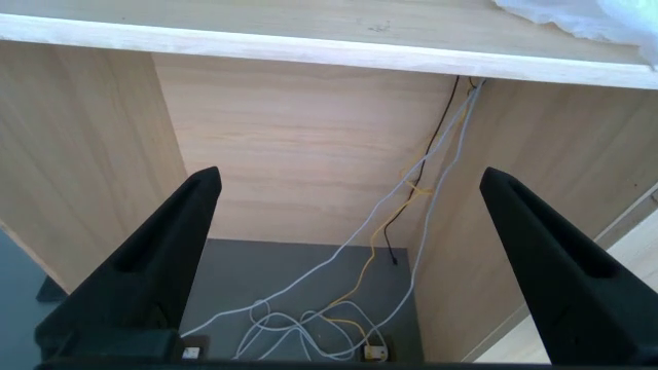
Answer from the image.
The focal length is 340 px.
Query: Quick one: the spot at pixel (498,292) or the spot at pixel (455,210), which is farther out from the camera?
Result: The spot at pixel (455,210) is deeper.
Query: Which has the larger distance to the camera, the spot at pixel (366,101) or the spot at pixel (372,196)?
Result: the spot at pixel (372,196)
Query: 11 cm: is the spot at pixel (22,28) farther than that from the camera? Answer yes or no.
Result: yes
Query: how far away is the spot at pixel (462,214) from the camera in this shot
Round it.
Result: About 85 cm.
Query: Where along the depth axis is the spot at pixel (121,164), counting from the camera? Round it.
Result: Somewhere near 69 cm.
Query: How far is the spot at pixel (22,28) located from the spot at pixel (455,210)? Round it.
Result: ~84 cm
Query: Next, the distance between the spot at pixel (366,101) and the spot at pixel (498,292). Round it.
Result: 51 cm
